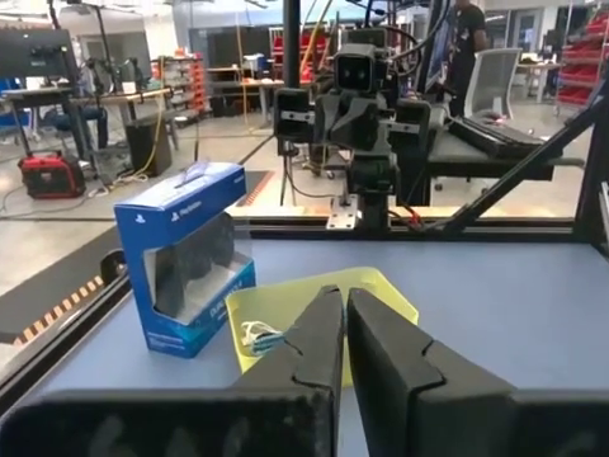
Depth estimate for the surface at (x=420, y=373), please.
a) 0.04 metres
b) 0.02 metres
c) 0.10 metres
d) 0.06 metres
d) 0.06 metres
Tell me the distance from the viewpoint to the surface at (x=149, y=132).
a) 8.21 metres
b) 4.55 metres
b) 4.55 metres
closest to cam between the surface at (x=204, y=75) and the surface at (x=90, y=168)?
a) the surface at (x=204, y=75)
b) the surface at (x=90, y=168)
b) the surface at (x=90, y=168)
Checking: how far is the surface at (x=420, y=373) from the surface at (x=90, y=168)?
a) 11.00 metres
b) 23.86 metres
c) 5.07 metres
c) 5.07 metres
